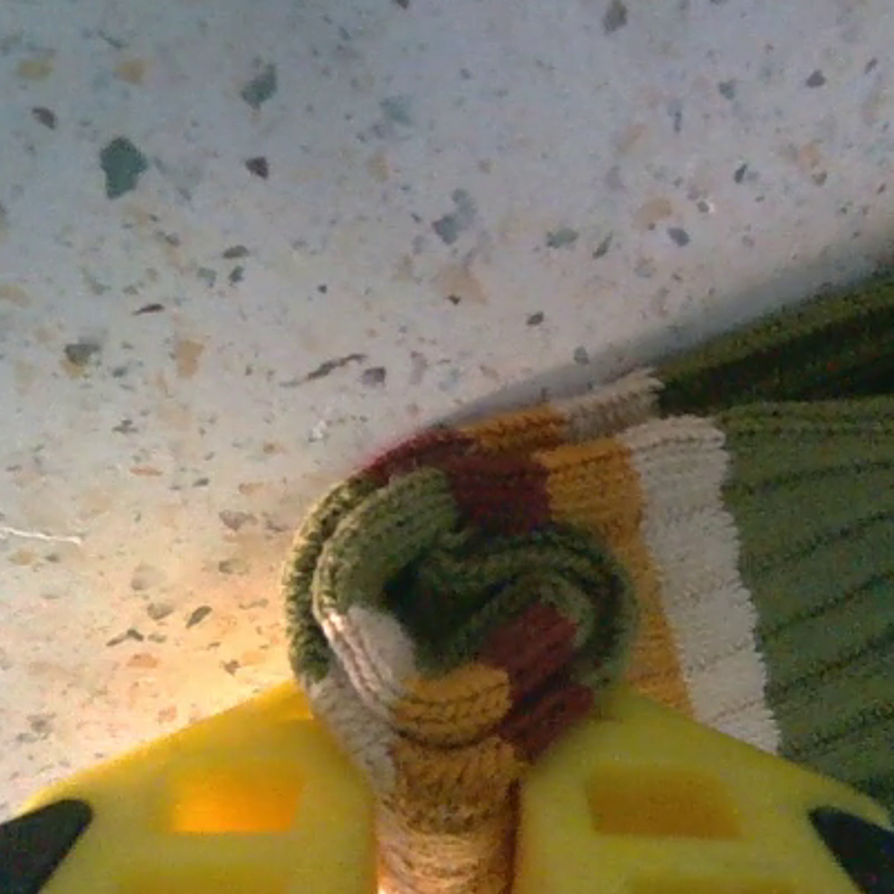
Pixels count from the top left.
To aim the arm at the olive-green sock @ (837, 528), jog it 43 millimeters right and 16 millimeters up.
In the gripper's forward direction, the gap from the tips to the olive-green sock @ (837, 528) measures 12 millimeters.
